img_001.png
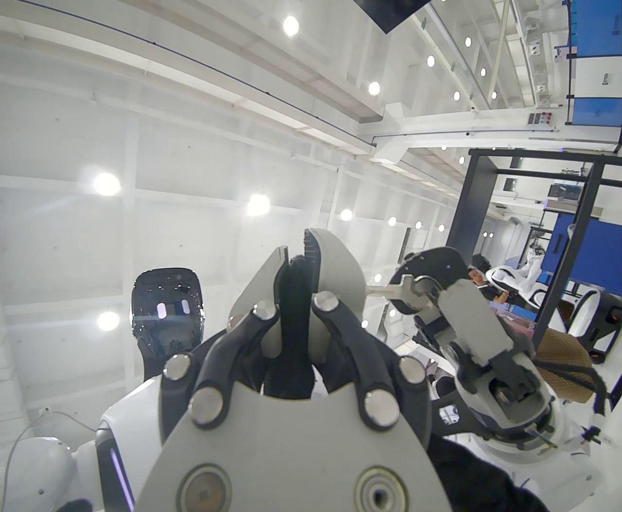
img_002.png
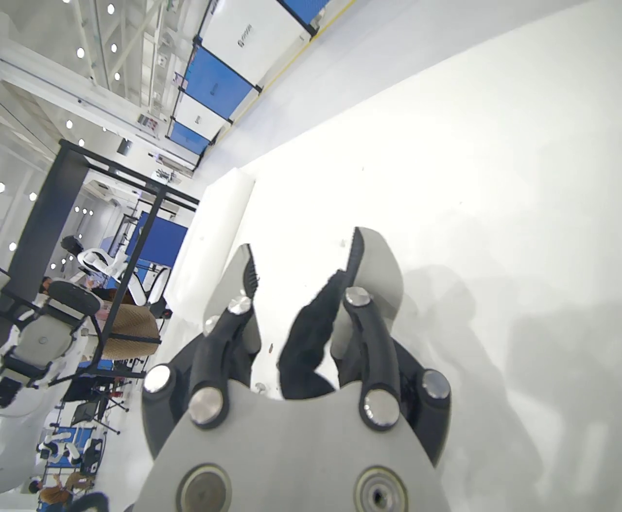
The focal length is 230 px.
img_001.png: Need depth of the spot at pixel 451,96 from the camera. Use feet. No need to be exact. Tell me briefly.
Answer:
Roughly 15 ft.
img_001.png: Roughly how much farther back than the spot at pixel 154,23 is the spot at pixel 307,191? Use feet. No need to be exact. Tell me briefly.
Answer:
About 5 ft further away.
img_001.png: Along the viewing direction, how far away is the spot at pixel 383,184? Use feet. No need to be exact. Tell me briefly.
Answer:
Around 15 ft.
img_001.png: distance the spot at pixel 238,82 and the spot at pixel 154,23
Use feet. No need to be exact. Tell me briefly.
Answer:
They're about 3 ft apart.
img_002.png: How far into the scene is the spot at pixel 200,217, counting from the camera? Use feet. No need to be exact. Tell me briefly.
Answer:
Close to 2 ft.
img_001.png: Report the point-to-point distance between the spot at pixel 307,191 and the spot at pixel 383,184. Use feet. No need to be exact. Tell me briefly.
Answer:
My estimate is 6 ft.
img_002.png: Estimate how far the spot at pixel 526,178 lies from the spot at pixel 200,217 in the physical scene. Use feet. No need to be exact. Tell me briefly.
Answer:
Roughly 2 ft in a straight line.
